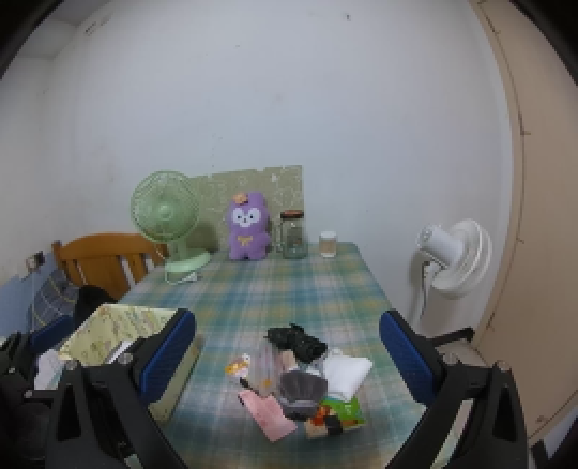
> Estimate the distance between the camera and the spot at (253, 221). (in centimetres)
67.7 cm
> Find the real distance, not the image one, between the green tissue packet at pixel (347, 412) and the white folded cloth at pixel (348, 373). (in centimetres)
5.2 cm
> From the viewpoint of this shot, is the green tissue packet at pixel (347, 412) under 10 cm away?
no
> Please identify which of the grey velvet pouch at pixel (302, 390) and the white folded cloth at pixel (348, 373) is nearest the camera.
the grey velvet pouch
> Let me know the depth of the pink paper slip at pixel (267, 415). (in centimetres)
22.1 cm
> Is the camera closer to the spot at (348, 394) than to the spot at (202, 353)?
yes
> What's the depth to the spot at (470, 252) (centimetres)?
52.3 cm
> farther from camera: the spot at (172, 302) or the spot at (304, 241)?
the spot at (304, 241)
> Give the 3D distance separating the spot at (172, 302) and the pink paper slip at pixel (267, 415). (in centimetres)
38.6 cm
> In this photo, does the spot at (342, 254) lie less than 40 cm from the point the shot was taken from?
no
